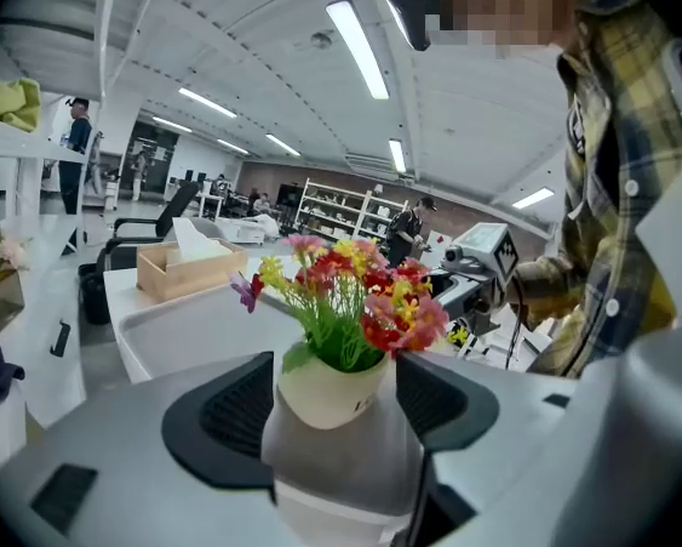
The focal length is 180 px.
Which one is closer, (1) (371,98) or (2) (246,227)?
(1) (371,98)

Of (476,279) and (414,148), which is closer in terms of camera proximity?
(476,279)

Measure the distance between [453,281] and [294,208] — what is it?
4.787 meters

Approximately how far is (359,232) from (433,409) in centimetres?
450.2

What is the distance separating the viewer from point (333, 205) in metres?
4.423

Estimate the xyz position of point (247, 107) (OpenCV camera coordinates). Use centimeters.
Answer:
(-187.1, -332.1, 262.5)

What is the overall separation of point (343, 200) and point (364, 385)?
4662mm

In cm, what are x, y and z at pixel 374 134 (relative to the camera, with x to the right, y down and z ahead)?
(65.7, -263.1, 291.6)

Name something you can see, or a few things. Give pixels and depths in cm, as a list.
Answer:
- wooden tissue box (193, 273): 29.5 cm

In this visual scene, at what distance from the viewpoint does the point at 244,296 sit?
13.4cm

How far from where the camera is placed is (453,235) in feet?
13.115

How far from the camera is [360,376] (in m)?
0.155

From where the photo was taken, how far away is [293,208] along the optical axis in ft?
14.750

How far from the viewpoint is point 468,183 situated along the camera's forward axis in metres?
3.481

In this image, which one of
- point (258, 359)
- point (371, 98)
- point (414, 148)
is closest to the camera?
point (258, 359)

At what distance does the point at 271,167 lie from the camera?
14.617 ft

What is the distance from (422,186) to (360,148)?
1.752m

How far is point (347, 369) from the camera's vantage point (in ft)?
0.506
